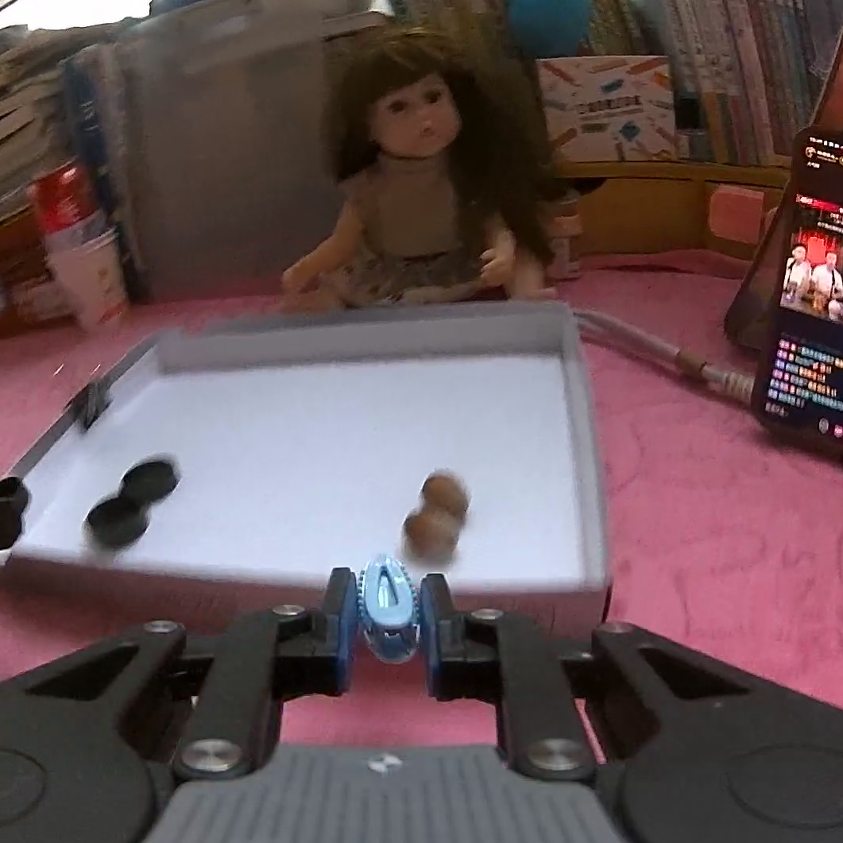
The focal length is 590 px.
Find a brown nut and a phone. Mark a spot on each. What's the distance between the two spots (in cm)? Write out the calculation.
Brown nut: pixel (443, 490), depth ≈ 25.6 cm
Phone: pixel (832, 361), depth ≈ 23.6 cm
Difference in the image plane ≈ 21.1 cm
Depth difference = 25.6 − 23.6 = 2.0 cm
Distance = √(difference in the image plane² + depth difference²) = √(21.1² + 2.0²) = 21.2 cm
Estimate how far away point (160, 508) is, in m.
0.299
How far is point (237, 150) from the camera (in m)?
0.519
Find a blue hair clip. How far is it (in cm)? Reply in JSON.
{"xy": [386, 626], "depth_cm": 12.0}
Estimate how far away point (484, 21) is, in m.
0.447
